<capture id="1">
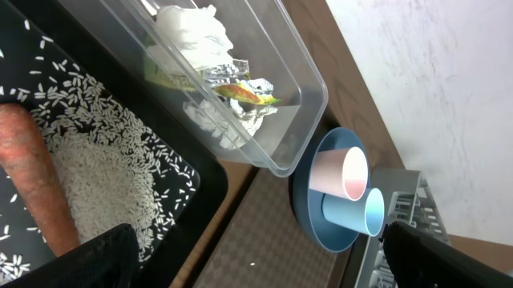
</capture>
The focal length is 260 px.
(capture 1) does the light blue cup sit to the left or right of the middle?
right

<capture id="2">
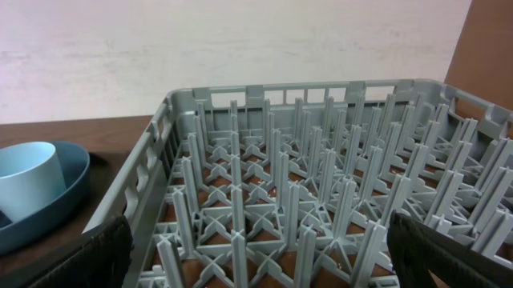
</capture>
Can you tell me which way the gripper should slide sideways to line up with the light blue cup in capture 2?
left

